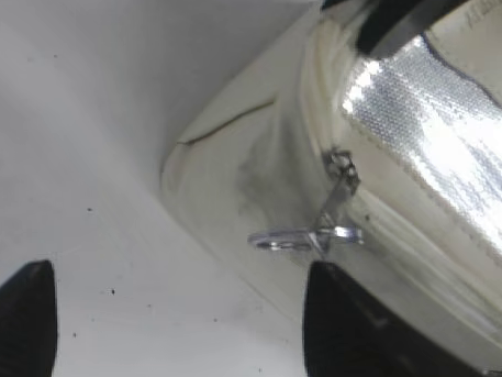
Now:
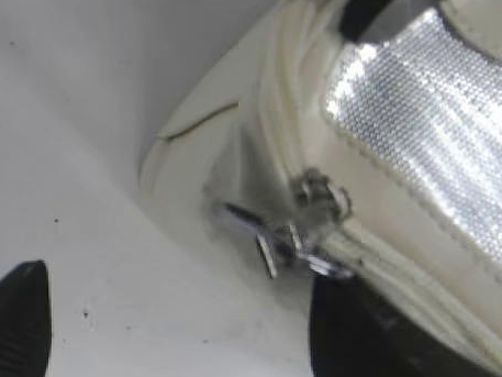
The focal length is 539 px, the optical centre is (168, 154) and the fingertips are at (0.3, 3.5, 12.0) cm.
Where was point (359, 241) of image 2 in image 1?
[366, 203]
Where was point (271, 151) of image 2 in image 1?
[308, 130]
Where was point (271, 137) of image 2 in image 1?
[309, 119]
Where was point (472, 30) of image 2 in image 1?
[449, 53]
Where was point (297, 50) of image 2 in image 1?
[328, 55]
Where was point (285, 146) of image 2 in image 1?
[319, 127]
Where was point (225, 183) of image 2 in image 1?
[262, 161]
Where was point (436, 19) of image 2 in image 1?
[422, 44]
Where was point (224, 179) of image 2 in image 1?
[261, 158]
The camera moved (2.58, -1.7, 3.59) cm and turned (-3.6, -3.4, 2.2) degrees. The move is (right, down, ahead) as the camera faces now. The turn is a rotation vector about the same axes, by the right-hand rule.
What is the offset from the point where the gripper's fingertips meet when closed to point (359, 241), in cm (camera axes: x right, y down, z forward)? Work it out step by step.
Same point in image 1: (366, 203)
Lens distortion: small
Without the rotation = (366, 203) rotated by (3.6, 3.4, -2.2) degrees = (404, 161)
Shift in y = 161 − 241 = -80 px
Pixels from centre = 161 − 154 = 7 px
Depth = (focal length × move down − pixels from centre × move ahead) ÷ shift = (539 × (-1.7) − 7 × 3.59) ÷ (-80) = (-916.3 − 25.13) ÷ (-80) = -941.43 ÷ (-80) = 11.8 cm
Right of the camera = (x − centre x) × depth ÷ focal length = (359 − 168) × 11.8 ÷ 539 = 4.2 cm
Down from the camera = (y − centre y) × depth ÷ focal length = (241 − 154) × 11.8 ÷ 539 = 1.9 cm
From the fingertips = (right, down, depth) − fingertips = (4.2, 1.9, 11.8) − (0.3, 3.5, 12.0) = (3.9, -1.6, -0.2) cm
Is that point where the fingertips would close? maybe
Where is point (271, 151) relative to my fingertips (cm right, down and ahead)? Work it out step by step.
Same point in image 1: (308, 130)
Lens distortion: small
Without the rotation = (308, 130) rotated by (3.6, 3.4, -2.2) degrees = (342, 89)
Shift in x = 342 − 271 = 71 px
Pixels from centre = 342 − 168 = 174 px
Depth = (focal length × move right − pixels from centre × move ahead) ÷ shift = (539 × 2.58 − 174 × 3.59) ÷ 71 = (1390.62 − 624.66) ÷ 71 = 765.96 ÷ 71 = 10.8 cm
Right of the camera = (x − centre x) × depth ÷ focal length = (271 − 168) × 10.8 ÷ 539 = 2.1 cm
Down from the camera = (y − centre y) × depth ÷ focal length = (151 − 154) × 10.8 ÷ 539 = -0.1 cm
From the fingertips = (right, down, depth) − fingertips = (2.1, -0.1, 10.8) − (0.3, 3.5, 12.0) = (1.8, -3.6, -1.2) cm
Is that point where the fingertips would close? no
